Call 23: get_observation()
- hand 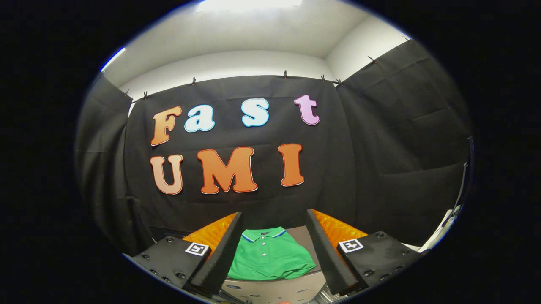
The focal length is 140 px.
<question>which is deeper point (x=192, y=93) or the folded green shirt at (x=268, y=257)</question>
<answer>Point (x=192, y=93).</answer>
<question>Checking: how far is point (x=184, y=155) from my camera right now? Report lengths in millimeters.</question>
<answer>Roughly 813 millimeters.</answer>
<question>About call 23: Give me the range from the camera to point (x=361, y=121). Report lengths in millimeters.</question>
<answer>Roughly 914 millimeters.</answer>
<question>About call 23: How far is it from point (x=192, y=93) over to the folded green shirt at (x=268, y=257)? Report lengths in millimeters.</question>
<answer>Roughly 1305 millimeters.</answer>
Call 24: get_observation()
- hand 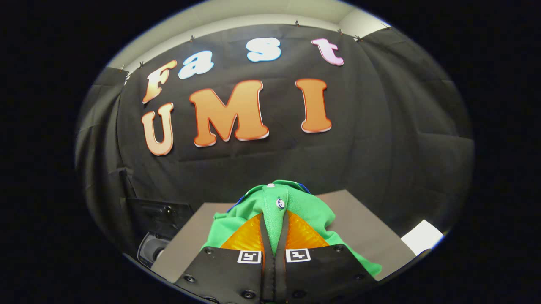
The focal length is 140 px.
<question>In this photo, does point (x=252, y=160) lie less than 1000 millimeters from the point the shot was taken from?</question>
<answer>Yes.</answer>
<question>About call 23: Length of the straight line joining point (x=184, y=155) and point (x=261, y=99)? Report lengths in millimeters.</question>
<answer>Roughly 736 millimeters.</answer>
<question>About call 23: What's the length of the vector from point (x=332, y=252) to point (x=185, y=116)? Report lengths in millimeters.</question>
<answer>Roughly 1158 millimeters.</answer>
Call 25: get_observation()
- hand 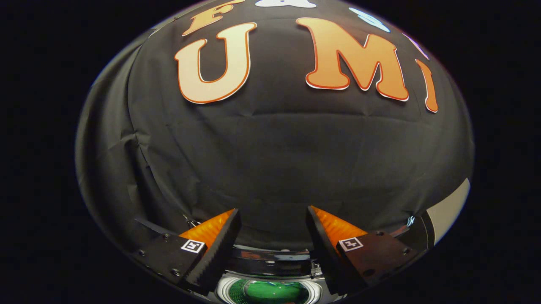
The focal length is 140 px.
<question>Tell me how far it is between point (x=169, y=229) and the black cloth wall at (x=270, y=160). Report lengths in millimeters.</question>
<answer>Roughly 798 millimeters.</answer>
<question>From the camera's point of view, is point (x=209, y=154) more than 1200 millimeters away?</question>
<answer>No.</answer>
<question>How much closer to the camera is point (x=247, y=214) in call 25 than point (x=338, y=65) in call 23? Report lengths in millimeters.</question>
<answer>604 millimeters.</answer>
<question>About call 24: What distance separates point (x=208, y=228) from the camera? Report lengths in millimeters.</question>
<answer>Roughly 221 millimeters.</answer>
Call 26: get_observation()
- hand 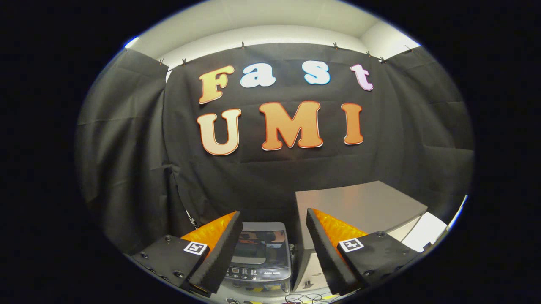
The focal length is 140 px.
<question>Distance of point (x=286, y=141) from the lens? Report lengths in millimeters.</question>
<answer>Roughly 847 millimeters.</answer>
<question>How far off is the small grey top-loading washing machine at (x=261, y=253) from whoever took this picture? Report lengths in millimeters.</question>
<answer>Roughly 465 millimeters.</answer>
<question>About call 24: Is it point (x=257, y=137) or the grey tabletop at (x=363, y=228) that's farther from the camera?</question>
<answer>Point (x=257, y=137).</answer>
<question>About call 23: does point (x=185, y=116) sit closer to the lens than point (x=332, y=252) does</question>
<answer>No.</answer>
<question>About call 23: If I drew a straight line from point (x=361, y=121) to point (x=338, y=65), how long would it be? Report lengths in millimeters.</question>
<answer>Roughly 1140 millimeters.</answer>
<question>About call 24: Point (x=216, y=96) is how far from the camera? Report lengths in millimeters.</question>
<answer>Roughly 577 millimeters.</answer>
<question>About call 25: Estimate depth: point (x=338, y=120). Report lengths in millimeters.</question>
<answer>Roughly 360 millimeters.</answer>
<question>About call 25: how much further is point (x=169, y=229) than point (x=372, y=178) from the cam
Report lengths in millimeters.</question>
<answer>Roughly 92 millimeters.</answer>
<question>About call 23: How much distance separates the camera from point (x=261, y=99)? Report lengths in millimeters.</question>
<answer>Roughly 972 millimeters.</answer>
